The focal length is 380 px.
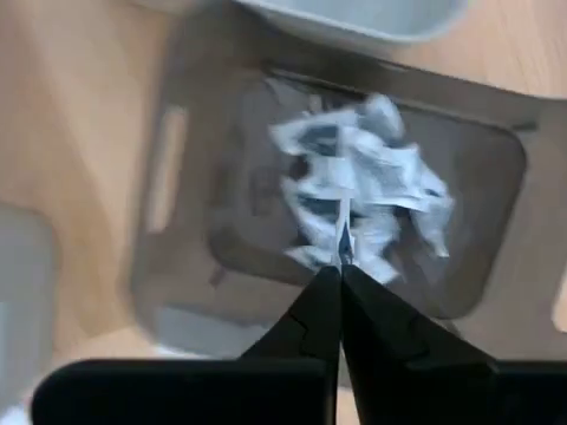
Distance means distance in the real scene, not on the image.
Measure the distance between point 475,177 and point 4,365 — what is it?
0.321 metres

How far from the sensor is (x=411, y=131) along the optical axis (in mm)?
215

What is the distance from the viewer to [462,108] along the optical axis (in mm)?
210

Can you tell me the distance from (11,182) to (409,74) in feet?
0.803

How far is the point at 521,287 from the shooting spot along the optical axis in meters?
0.220

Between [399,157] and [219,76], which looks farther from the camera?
[219,76]

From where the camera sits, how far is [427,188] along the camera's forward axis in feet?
0.668

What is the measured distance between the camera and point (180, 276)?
242 mm

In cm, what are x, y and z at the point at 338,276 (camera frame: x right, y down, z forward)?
(1.4, 1.6, 9.6)

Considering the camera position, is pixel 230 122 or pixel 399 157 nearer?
pixel 399 157

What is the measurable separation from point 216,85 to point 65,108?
91mm

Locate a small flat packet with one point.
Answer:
[341, 236]

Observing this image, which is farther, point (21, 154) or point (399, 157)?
point (21, 154)

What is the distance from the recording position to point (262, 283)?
238 mm

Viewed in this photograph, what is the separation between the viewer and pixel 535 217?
211 millimetres

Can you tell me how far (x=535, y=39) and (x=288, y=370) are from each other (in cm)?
24.3

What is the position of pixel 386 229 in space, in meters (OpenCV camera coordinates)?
(0.056, 0.009, 0.205)

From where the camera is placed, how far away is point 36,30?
224 millimetres
